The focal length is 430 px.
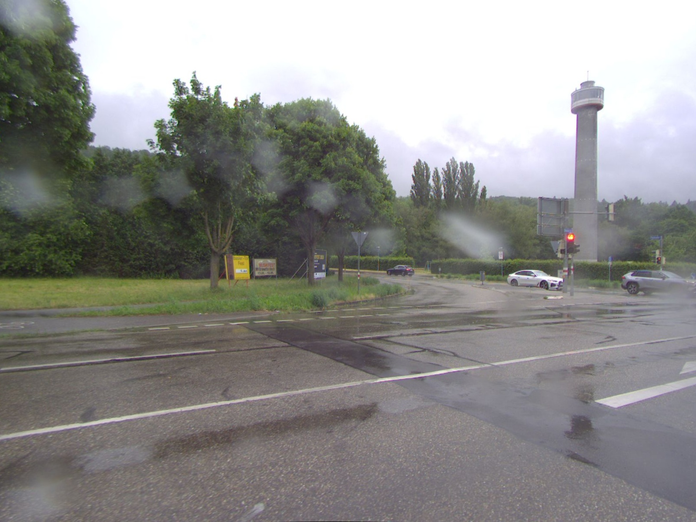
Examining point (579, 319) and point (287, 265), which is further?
point (287, 265)

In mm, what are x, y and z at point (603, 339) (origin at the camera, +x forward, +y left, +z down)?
(8753, -5132, 1522)

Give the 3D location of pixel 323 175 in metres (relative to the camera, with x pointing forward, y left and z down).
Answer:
(24.60, 1.41, -4.72)

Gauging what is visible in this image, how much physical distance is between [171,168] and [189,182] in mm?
1091

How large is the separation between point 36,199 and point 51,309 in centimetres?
3084

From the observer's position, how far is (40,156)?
13.8 meters

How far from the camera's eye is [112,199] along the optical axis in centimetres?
4143

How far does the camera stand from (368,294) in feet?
65.6

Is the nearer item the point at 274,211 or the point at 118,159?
the point at 274,211

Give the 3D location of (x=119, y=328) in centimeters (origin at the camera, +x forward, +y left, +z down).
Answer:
(1012, 547, 155)

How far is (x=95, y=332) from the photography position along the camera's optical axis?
29.8 ft

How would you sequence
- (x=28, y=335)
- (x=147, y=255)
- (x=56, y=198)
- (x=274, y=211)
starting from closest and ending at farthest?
1. (x=28, y=335)
2. (x=274, y=211)
3. (x=56, y=198)
4. (x=147, y=255)

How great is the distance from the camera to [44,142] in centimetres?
1335

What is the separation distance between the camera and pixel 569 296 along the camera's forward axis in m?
22.2

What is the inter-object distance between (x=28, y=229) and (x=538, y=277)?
4168cm

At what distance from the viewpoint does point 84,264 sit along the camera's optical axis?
38013mm

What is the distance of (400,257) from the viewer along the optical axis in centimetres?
7866

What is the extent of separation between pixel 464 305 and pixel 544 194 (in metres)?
16.1

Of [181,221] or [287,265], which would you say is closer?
[181,221]

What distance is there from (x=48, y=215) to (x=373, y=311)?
102ft

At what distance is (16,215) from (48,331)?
1297 inches

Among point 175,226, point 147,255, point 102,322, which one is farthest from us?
point 147,255

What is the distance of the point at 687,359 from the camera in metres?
7.10
